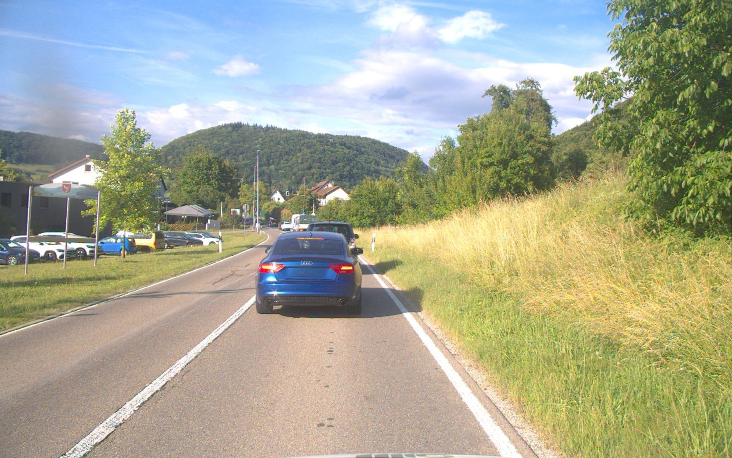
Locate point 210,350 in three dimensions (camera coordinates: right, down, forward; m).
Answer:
(-1.98, 1.46, 7.53)

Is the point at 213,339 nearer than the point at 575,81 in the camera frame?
Yes

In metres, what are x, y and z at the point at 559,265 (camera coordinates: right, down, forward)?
(3.03, 0.62, 9.91)

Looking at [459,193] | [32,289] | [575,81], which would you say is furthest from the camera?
[459,193]

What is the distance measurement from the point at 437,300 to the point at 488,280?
1.89 m

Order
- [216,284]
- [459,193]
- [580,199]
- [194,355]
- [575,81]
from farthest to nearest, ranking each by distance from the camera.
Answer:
[459,193]
[580,199]
[216,284]
[575,81]
[194,355]

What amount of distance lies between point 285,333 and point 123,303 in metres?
4.55

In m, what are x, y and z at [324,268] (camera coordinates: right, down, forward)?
(-0.77, 0.67, 9.97)

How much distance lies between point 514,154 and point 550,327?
34.4 m

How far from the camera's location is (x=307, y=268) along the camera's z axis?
9.86 m

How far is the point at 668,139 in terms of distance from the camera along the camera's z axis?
36.1 ft

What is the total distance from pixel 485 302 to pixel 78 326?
621cm

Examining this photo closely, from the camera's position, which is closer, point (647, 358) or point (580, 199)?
point (647, 358)

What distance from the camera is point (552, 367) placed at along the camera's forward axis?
19.6 ft

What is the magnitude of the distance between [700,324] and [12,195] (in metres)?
58.5

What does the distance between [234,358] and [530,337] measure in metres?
3.60

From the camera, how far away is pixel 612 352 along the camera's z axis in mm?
6437

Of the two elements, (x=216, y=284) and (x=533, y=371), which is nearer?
(x=533, y=371)

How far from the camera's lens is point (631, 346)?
22.3ft

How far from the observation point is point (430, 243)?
24.4 meters

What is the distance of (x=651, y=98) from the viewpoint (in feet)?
37.6

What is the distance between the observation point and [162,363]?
22.1 feet

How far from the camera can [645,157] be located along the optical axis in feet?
38.8
